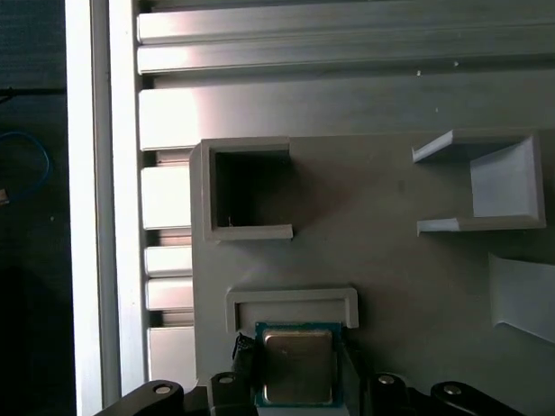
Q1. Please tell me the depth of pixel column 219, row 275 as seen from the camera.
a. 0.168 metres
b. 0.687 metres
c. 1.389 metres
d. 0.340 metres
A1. a.

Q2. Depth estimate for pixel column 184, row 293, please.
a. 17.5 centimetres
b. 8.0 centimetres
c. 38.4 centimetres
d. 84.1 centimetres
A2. a.

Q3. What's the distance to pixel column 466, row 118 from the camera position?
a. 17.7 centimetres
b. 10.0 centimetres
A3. a.

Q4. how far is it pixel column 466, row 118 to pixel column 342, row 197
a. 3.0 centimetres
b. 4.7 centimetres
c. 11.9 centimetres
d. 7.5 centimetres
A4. d.

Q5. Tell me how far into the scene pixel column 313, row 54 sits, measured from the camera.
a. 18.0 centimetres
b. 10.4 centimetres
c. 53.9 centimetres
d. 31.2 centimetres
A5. a.

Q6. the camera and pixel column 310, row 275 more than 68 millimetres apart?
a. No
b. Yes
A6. b.

